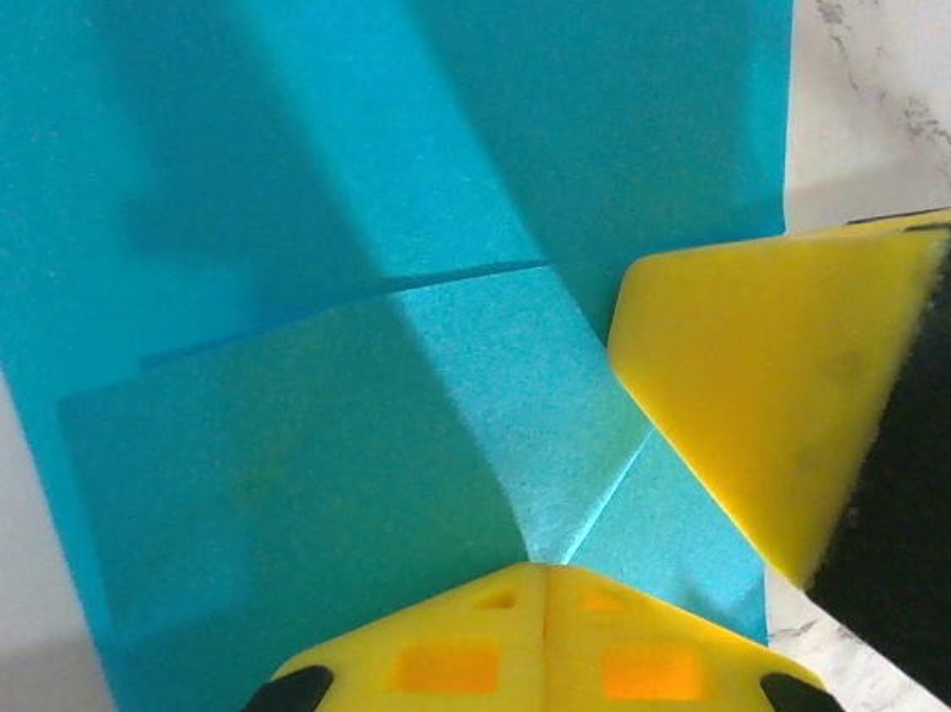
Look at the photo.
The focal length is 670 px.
the teal paper sheet at column 230, row 166 left or right of hand: left
